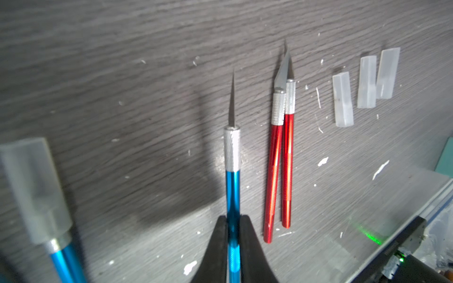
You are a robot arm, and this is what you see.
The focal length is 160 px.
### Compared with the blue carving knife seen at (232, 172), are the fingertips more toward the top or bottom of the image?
bottom

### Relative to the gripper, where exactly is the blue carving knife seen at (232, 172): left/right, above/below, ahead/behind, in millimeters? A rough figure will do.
1 mm right, then 38 mm up, then 0 mm back

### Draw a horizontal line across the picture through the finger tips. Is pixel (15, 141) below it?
no

